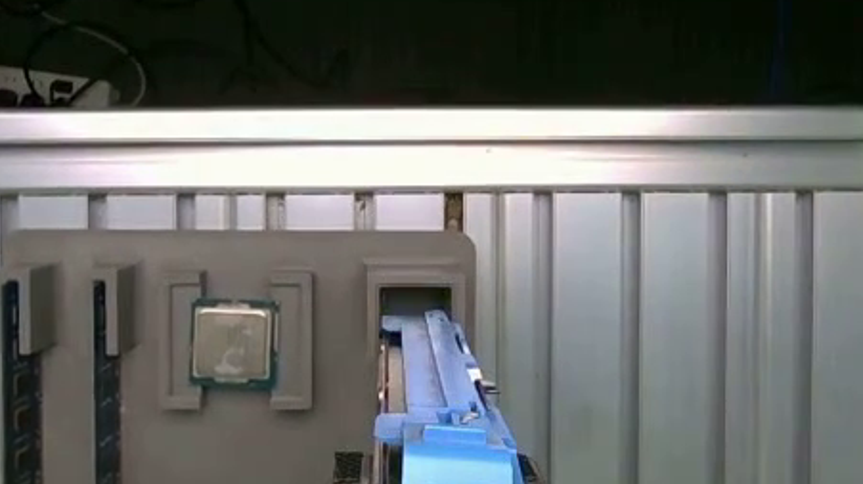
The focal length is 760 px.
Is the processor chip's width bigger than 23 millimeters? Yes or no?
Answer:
yes
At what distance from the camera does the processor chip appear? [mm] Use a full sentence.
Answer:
Relative to the camera, the processor chip sits at a depth of 318 millimeters.
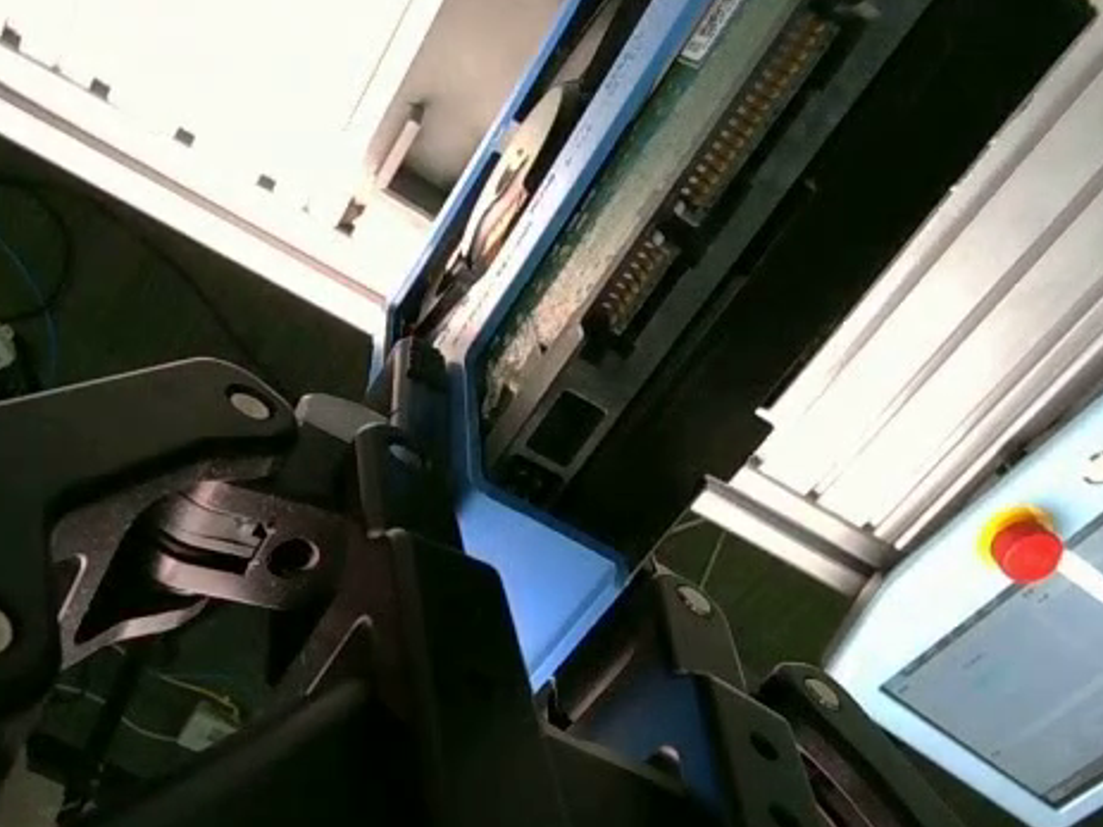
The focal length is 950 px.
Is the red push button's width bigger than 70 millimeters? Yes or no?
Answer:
no
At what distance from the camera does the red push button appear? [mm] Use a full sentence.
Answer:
Relative to the camera, the red push button sits at a depth of 447 millimeters.
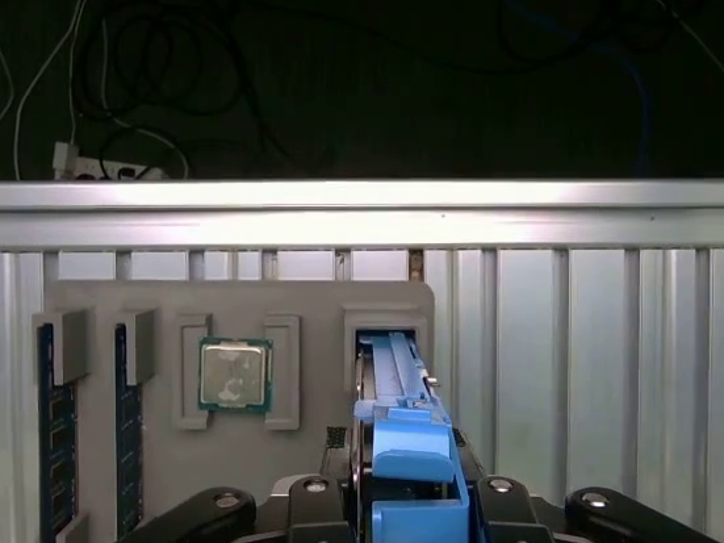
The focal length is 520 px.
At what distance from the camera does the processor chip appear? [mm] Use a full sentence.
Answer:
Relative to the camera, the processor chip sits at a depth of 263 millimeters.
